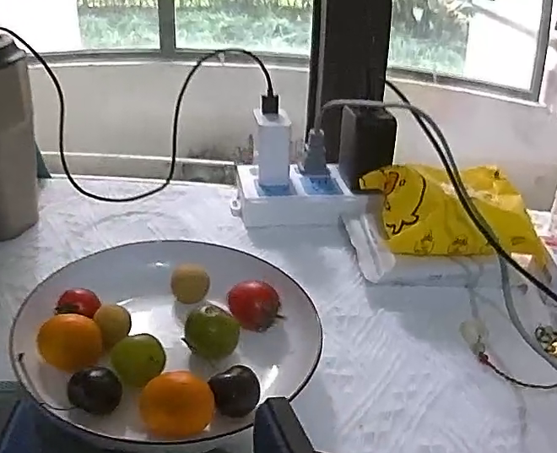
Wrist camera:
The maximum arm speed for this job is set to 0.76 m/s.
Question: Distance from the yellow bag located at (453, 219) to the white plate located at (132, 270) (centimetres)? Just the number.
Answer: 23.2

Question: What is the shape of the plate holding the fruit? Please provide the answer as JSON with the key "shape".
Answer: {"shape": "round"}

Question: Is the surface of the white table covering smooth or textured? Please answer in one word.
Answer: Textured

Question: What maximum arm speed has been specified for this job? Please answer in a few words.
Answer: 0.76 m/s

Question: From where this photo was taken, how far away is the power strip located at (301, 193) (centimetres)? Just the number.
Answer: 44.0

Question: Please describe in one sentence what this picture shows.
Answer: A plate of small, colourful round fruits rests on a pale covered table near a window, with a power strip, cables and a yellow package behind it.

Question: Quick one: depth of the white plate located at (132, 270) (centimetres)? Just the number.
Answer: 34.3

